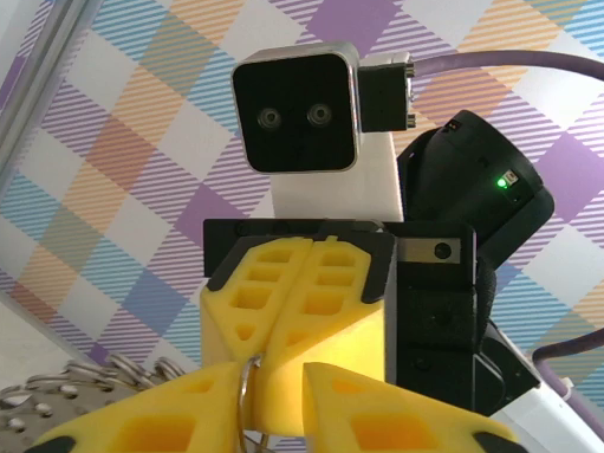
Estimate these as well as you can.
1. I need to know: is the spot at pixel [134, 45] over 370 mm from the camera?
Yes
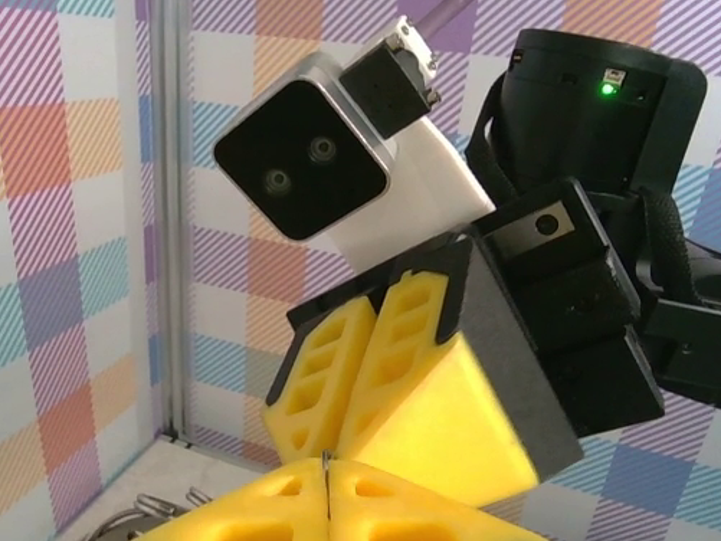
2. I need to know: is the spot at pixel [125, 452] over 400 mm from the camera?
Yes
